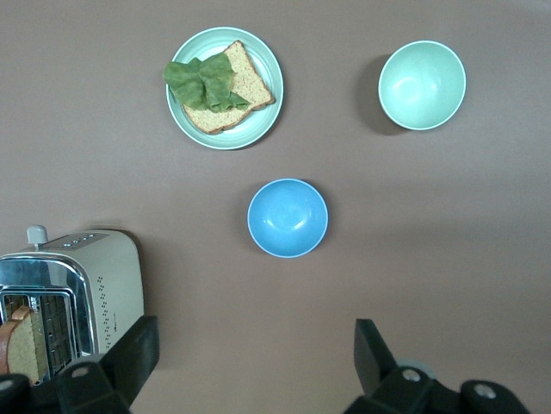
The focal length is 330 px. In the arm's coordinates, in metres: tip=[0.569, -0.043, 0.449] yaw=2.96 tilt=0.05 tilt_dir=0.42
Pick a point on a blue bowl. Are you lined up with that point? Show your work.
Blue bowl: at (287, 217)
Where the gripper would land: (283, 216)
Offset right in the image ≈ 0.010 m
Offset up in the image ≈ -0.002 m
Image right, in the arm's axes = (cos(yaw), sin(yaw)) = (cos(2.96), sin(2.96)) = (-0.984, 0.181)
Image up, in the arm's axes = (-sin(yaw), cos(yaw)) = (-0.181, -0.984)
Move = offset right · image right + offset up · image up = 0.010 · (-0.984, 0.181) + (-0.002) · (-0.181, -0.984) = (-0.009, 0.004) m
Goal = tip + move = (0.569, -0.043) + (-0.009, 0.004) = (0.560, -0.039) m
Distance to move = √((-0.009)² + 0.004²) = 0.010 m
Lined up (within 0.02 m)? 0.010 < 0.02, so yes
